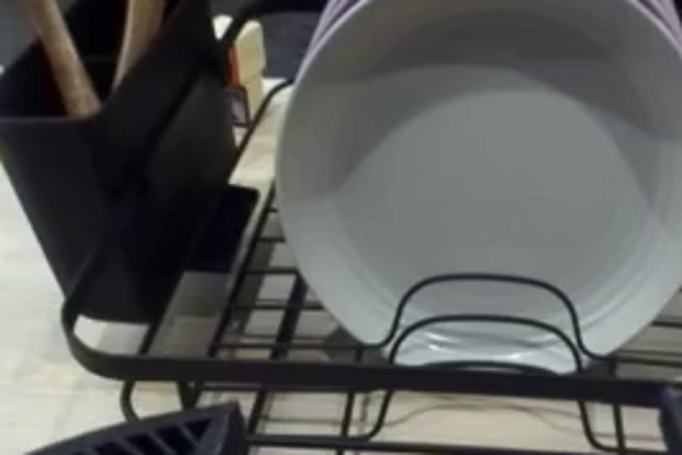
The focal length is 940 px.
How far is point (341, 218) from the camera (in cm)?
39.6
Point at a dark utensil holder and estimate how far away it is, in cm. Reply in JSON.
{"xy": [118, 172], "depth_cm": 35.5}
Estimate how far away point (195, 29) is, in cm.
42.5
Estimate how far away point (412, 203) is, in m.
0.40
